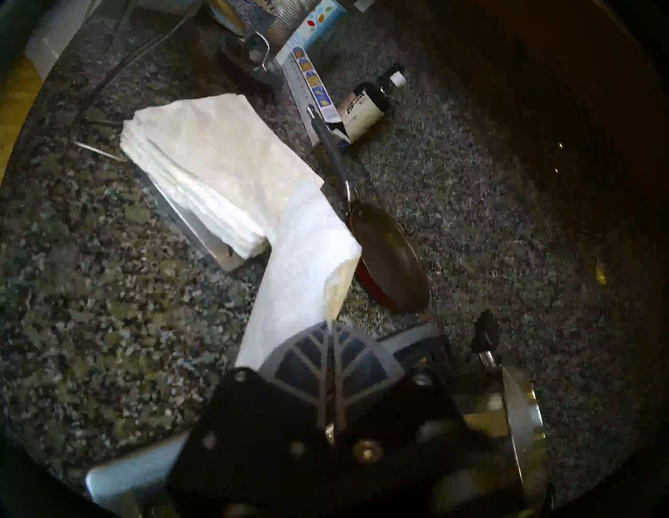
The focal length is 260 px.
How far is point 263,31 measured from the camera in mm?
557

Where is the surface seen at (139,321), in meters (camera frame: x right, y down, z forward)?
(-0.137, 0.046, 0.167)

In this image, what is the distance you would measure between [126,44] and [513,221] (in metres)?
0.691

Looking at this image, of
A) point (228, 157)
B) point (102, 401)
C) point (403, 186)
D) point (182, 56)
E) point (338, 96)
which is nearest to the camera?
point (102, 401)

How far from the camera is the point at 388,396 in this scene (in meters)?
0.070

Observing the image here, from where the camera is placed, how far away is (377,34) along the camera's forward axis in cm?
61.4

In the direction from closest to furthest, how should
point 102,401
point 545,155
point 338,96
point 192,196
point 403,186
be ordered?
point 102,401, point 192,196, point 545,155, point 403,186, point 338,96

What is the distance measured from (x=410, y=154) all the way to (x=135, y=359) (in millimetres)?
601

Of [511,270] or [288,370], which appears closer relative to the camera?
[288,370]

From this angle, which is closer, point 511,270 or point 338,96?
point 511,270

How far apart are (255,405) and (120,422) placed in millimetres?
143

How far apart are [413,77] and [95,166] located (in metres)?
0.649

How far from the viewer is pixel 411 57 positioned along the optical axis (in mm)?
554

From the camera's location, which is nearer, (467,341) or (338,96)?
(467,341)

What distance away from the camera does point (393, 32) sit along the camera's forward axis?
1.912ft

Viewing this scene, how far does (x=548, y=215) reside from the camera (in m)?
0.392

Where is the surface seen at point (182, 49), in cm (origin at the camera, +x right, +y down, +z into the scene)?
(-24.7, -34.9, 35.4)

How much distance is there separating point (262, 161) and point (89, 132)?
177 mm

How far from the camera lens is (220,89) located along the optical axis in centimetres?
37.6

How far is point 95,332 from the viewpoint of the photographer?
14.2cm

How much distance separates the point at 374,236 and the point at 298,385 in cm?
40.4

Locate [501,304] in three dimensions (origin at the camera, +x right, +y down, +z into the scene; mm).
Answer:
(319, 88, 442)

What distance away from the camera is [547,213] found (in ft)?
1.290
